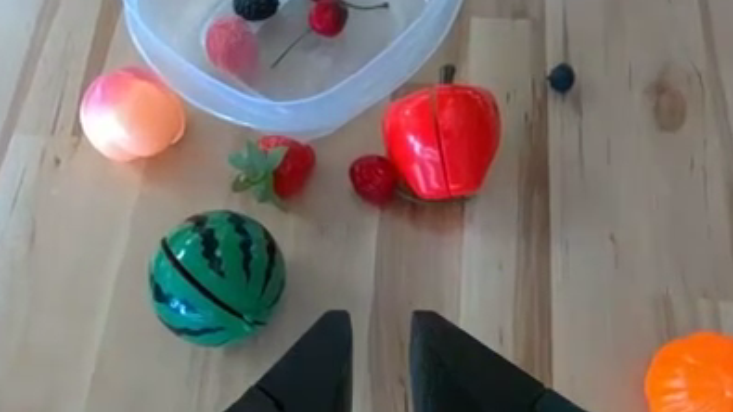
EE-frame vertical error the tub at <292, 0> (cm):
6.7 up
the striped ball at <218, 277> distance (gripper tips) (cm):
15.3
TCP approach offset of the tub at <292, 0> (cm):
30.6
end effector lateral offset to the tub at <292, 0> (cm):
3.9 to the left
